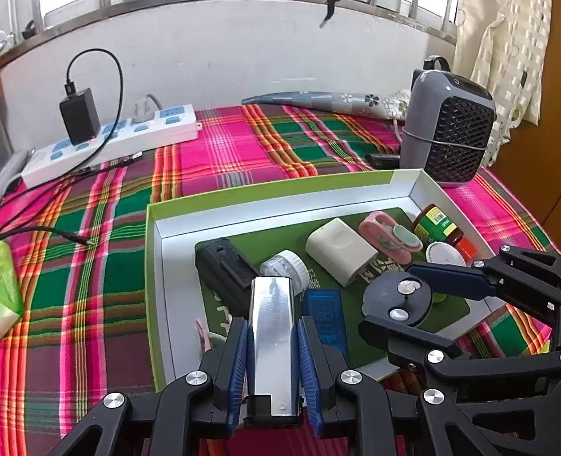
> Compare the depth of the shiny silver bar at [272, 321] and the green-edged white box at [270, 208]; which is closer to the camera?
The shiny silver bar.
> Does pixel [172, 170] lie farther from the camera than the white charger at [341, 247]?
Yep.
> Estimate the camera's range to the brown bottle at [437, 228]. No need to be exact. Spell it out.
Nineteen centimetres.
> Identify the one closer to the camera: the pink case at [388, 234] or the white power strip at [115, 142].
The pink case.
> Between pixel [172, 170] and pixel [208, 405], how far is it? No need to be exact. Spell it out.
Twenty-five centimetres.
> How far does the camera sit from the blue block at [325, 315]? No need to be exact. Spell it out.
Fifteen centimetres.
